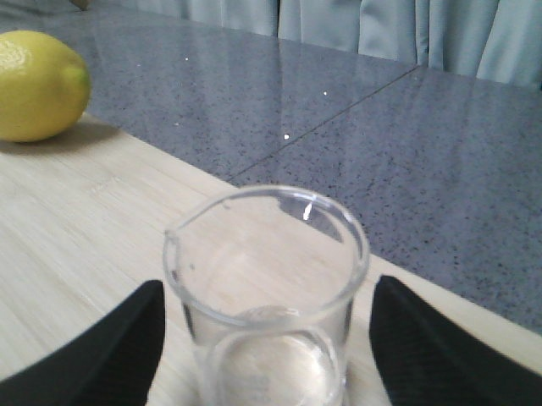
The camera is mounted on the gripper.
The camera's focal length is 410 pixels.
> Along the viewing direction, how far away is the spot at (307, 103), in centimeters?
Roughly 37 centimeters.
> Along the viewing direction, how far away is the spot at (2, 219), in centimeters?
Roughly 20 centimeters.
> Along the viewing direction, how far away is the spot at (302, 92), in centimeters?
Roughly 40 centimeters.
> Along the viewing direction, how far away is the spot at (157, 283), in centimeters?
Roughly 11 centimeters.
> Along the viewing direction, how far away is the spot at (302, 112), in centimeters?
Roughly 36 centimeters.
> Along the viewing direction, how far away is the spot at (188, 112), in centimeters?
Roughly 36 centimeters.
